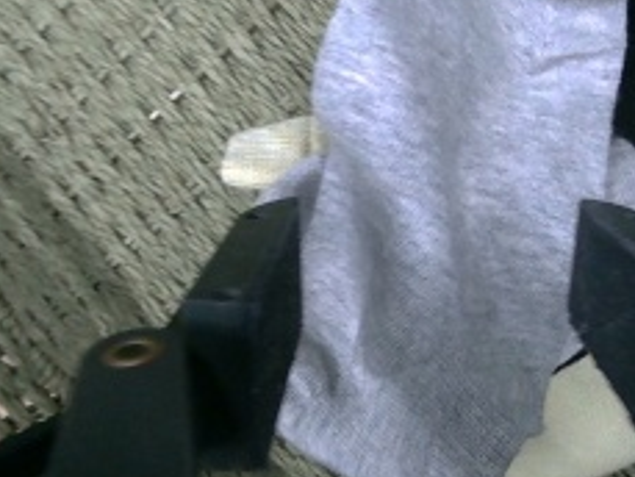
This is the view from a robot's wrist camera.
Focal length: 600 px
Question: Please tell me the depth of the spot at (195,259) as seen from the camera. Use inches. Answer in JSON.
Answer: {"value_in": 7.8}

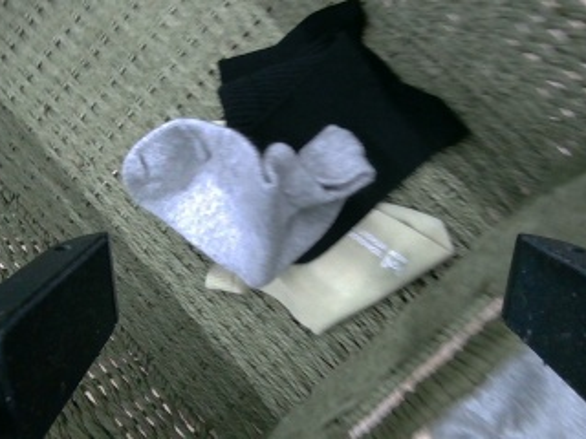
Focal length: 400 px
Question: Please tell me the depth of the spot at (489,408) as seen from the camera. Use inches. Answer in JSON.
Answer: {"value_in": 8.6}

